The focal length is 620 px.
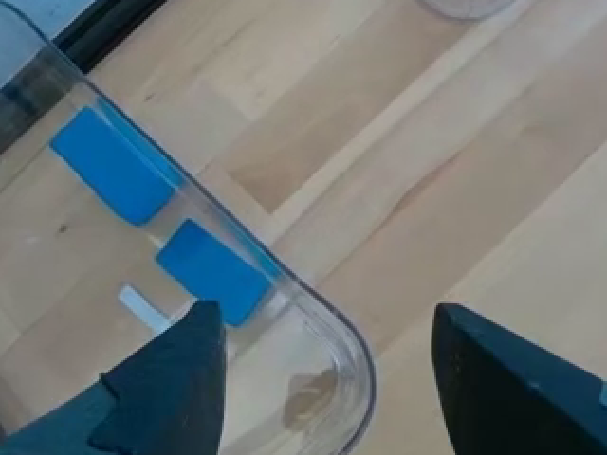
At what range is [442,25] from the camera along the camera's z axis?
0.360m

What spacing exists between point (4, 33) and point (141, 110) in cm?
9.2

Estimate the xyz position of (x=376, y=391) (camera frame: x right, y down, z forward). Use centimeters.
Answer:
(3.7, 8.3, 31.3)

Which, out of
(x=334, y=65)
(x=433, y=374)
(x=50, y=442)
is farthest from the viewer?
(x=334, y=65)

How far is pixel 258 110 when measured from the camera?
1.182 feet

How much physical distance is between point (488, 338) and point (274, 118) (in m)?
0.283

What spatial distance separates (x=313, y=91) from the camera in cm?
35.9

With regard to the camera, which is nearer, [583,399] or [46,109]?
[583,399]

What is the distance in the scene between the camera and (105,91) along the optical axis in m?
0.376

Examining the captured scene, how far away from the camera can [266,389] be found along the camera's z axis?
32.3cm

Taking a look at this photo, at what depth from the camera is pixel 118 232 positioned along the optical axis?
35.3 cm

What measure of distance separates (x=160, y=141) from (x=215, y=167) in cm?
3.9

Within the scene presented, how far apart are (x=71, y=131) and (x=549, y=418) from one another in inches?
12.40

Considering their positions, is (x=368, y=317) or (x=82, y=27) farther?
(x=82, y=27)

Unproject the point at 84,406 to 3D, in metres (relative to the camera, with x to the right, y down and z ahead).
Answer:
(-0.025, 0.020, 0.068)

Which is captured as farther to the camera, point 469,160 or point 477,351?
point 469,160

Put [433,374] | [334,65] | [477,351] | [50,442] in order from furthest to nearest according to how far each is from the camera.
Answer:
[334,65] > [433,374] > [477,351] > [50,442]

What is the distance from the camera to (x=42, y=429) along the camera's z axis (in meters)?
0.062

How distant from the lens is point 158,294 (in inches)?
13.45

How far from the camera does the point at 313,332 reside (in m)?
0.327

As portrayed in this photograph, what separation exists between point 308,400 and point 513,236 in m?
0.138

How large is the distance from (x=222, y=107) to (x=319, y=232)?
3.79 inches

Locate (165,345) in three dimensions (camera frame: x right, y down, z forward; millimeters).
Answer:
(-19, 17, 85)
